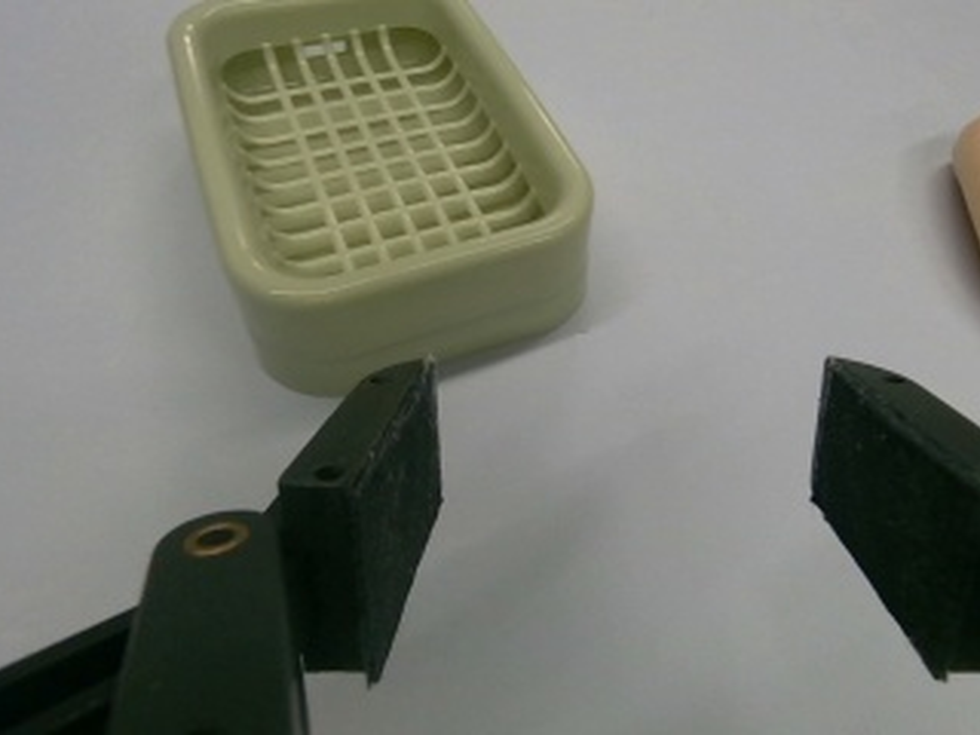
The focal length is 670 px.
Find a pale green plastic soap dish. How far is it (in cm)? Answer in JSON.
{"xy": [396, 188], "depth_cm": 17.4}
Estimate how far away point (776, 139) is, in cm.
22.8
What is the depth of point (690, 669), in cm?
12.9
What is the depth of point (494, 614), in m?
0.132
